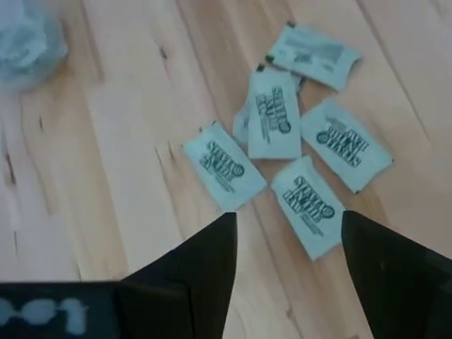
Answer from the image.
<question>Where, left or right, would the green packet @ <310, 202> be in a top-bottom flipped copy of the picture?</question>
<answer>Right.</answer>
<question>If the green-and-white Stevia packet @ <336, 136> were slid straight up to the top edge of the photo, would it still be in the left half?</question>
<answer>No.</answer>
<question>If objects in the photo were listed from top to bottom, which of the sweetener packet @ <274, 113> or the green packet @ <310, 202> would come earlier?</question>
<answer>The sweetener packet.</answer>
